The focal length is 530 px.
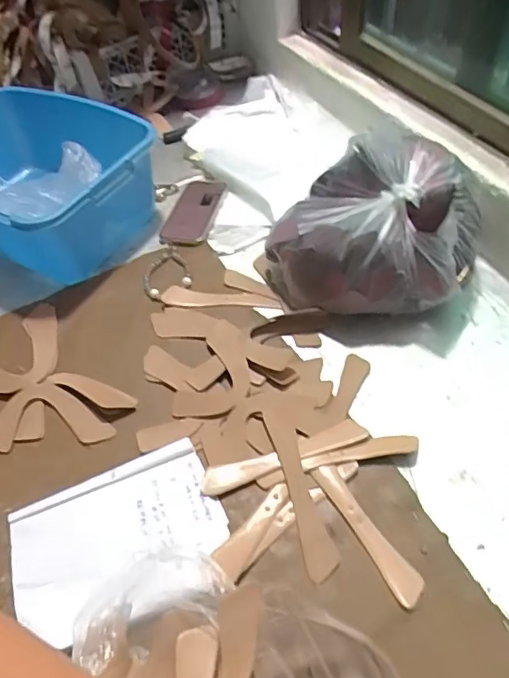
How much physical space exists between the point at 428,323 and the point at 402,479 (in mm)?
237

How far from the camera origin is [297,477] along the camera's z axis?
59.1cm

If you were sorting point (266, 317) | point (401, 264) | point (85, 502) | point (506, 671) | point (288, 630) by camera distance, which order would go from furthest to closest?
1. point (266, 317)
2. point (401, 264)
3. point (85, 502)
4. point (506, 671)
5. point (288, 630)

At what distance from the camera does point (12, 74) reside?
4.055 feet

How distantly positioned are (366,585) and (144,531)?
0.760 feet

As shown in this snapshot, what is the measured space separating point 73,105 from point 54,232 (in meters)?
0.247

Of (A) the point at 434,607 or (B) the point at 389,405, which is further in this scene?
(B) the point at 389,405

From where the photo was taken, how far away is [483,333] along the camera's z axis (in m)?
0.712

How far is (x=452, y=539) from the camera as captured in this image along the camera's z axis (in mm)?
544

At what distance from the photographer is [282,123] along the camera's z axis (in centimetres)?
98.4

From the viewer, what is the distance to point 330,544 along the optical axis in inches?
21.36

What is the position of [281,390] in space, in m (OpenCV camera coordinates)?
(0.034, 0.064, 0.665)

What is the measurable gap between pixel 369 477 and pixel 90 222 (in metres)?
0.519

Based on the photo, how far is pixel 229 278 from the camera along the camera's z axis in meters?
0.782

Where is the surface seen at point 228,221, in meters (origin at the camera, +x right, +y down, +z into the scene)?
(-0.042, -0.191, 0.857)

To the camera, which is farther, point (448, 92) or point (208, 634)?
point (448, 92)

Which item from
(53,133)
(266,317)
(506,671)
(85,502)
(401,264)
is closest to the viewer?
(506,671)

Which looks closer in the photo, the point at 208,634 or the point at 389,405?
the point at 208,634

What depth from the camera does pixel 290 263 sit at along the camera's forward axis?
70.4 centimetres

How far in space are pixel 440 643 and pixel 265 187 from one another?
699mm

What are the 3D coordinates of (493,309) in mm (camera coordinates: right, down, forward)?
(332, -41, 734)

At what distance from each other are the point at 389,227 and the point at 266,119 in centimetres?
48.6

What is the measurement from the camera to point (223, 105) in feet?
3.391
